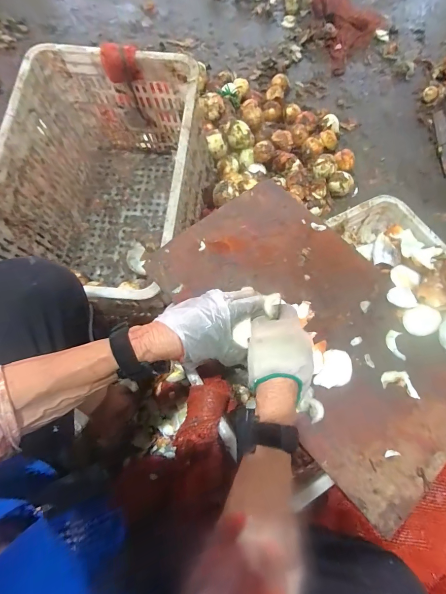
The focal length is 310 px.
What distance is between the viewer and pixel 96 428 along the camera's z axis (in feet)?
2.07

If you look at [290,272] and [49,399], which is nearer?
[49,399]

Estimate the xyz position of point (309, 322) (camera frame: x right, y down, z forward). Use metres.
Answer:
(0.140, 0.044, 0.471)

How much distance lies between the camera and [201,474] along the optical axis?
17.62 inches

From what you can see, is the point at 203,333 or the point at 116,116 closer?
the point at 203,333

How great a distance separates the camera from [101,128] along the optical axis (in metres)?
0.93

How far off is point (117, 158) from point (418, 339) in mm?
921

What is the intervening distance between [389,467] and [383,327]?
0.20 metres

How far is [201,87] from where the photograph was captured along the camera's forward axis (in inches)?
47.44

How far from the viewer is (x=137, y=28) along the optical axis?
1407 millimetres

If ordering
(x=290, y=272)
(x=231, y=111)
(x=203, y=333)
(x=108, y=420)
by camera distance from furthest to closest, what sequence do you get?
(x=231, y=111) > (x=108, y=420) > (x=290, y=272) > (x=203, y=333)

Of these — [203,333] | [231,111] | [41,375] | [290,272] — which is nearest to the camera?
[41,375]

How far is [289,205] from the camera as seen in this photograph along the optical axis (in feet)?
1.86

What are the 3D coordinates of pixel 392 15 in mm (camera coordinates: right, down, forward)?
(796, -1279, 1435)

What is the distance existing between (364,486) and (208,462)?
0.23 metres

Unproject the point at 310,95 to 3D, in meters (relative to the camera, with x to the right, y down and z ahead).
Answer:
(0.343, -0.750, 1.193)

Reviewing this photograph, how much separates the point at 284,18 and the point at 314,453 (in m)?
1.74

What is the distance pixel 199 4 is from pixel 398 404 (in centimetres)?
182.7

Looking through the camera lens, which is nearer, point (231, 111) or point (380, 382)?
point (380, 382)

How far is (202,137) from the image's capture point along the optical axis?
2.681 feet

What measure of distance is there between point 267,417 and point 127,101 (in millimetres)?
817

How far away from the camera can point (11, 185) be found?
685 mm

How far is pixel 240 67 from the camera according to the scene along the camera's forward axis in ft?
4.21
